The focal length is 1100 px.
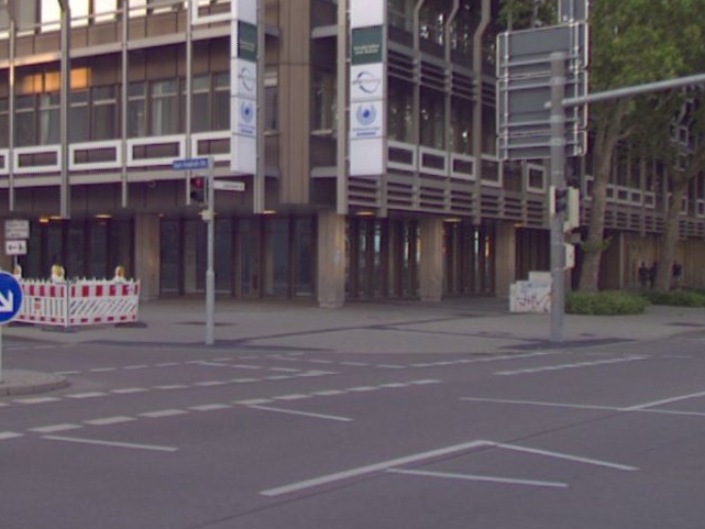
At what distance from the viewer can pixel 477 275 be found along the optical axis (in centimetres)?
5255

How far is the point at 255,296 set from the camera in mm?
40806

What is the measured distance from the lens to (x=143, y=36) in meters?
34.4

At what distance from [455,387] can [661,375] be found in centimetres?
383

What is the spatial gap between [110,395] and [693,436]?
6.07 m

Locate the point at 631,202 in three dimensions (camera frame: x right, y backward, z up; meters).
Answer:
(13.82, -58.38, 3.01)

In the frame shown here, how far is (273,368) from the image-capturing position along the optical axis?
16.6m

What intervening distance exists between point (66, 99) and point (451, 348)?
1789cm

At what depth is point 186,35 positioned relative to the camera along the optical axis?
32.3 metres

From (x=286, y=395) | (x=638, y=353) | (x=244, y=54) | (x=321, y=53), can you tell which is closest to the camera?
(x=286, y=395)

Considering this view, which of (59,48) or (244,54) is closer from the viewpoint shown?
(244,54)

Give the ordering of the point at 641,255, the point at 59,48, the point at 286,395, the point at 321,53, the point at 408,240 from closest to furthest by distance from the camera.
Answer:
the point at 286,395 → the point at 321,53 → the point at 59,48 → the point at 408,240 → the point at 641,255

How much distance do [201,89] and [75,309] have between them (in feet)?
30.8

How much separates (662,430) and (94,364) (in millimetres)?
9438

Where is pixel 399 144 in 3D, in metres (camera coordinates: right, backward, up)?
(1.38, -35.08, 3.66)

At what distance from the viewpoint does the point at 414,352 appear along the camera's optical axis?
21.1m

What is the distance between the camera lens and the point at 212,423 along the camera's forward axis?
1007cm

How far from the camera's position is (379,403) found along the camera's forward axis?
39.4 feet

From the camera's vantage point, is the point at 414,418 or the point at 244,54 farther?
the point at 244,54

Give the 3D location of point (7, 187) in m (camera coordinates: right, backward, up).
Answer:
(-11.67, -35.89, 2.54)

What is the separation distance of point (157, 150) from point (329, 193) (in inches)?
224

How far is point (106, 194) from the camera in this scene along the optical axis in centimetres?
3512

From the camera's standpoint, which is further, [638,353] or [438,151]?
[438,151]
